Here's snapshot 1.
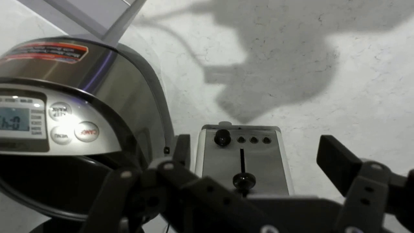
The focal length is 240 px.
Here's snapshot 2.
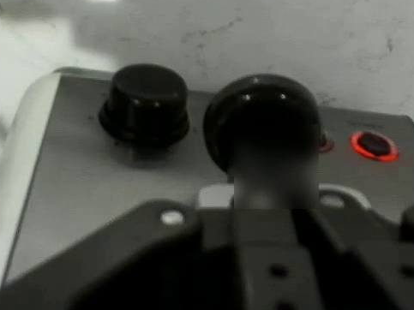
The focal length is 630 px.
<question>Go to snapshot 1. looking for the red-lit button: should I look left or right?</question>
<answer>Left.</answer>
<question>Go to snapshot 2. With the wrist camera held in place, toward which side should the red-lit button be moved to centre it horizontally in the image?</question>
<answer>Left.</answer>
